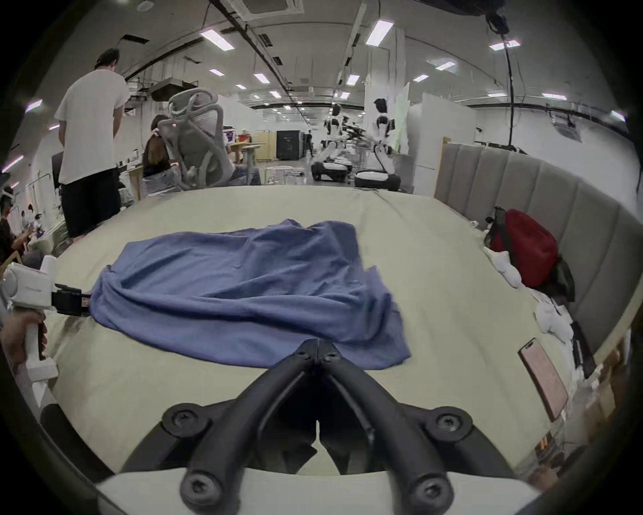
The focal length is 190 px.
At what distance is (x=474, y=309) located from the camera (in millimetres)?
263

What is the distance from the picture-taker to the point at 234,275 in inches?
12.44

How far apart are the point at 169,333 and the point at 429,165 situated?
10.913 feet

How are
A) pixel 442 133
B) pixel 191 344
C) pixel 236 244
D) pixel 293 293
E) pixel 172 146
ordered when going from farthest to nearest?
pixel 442 133, pixel 172 146, pixel 236 244, pixel 293 293, pixel 191 344

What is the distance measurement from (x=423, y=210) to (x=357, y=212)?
0.32m

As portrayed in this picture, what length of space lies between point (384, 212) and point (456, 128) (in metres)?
2.94

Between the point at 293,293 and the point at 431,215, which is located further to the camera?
the point at 431,215

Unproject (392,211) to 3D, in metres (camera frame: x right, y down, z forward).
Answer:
(0.264, -0.172, 0.667)

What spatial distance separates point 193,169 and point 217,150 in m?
0.21

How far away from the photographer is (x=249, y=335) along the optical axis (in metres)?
0.22

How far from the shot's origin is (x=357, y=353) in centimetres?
20.5

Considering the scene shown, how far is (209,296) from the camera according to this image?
0.844ft

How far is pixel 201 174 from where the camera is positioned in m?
1.03

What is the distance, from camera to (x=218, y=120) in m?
0.84

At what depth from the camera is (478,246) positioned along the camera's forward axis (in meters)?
0.47

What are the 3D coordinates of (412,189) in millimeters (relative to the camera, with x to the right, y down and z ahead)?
(1475, -1111, 2760)

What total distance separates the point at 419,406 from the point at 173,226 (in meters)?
0.75

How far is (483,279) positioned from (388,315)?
0.30 meters

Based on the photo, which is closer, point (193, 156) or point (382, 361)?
point (382, 361)

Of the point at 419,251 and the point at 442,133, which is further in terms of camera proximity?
the point at 442,133

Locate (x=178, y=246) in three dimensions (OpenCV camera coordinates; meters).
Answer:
(-0.352, -0.029, 0.383)

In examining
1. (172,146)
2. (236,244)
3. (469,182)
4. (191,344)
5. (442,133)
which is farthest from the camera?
(442,133)

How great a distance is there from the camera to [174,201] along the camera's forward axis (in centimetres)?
78.2
